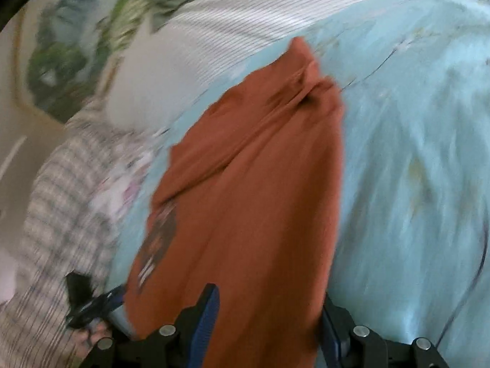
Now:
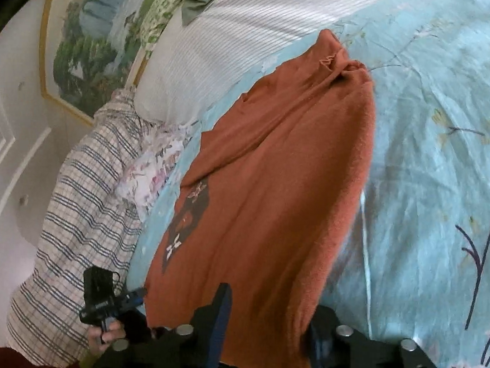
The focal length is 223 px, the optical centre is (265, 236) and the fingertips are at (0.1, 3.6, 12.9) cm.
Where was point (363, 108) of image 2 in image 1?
[330, 146]
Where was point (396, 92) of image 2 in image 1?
[369, 126]
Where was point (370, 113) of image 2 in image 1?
[337, 154]
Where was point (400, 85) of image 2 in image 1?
[374, 117]
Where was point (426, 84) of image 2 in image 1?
[403, 118]
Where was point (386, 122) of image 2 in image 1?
[354, 168]
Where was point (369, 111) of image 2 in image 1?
[336, 151]
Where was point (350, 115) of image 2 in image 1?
[316, 153]
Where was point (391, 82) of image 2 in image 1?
[364, 110]
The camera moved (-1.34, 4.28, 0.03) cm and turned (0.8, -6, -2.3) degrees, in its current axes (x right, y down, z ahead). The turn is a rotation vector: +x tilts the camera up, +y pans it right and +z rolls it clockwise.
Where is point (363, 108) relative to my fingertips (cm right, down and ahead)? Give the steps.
In image 1: (330, 146)
Lens distortion: too large to triangulate
Depth by eye ~ 13.5 cm
Right of the camera ~ 7.4 cm
Down from the camera ~ -9.7 cm
Offset = (right, down, depth) - fingertips = (7.4, -9.7, 13.5) - (0.1, 3.6, 12.9) = (7.3, -13.3, 0.6) cm
Between the fingers? no
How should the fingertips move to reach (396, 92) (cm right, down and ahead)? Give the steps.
In image 1: (369, 126)
Lens distortion: too large to triangulate
Depth by eye ~ 13.2 cm
Right of the camera ~ 10.9 cm
Down from the camera ~ -12.0 cm
Offset = (right, down, depth) - fingertips = (10.9, -12.0, 13.2) - (0.1, 3.6, 12.9) = (10.8, -15.6, 0.3) cm
Between the fingers? no
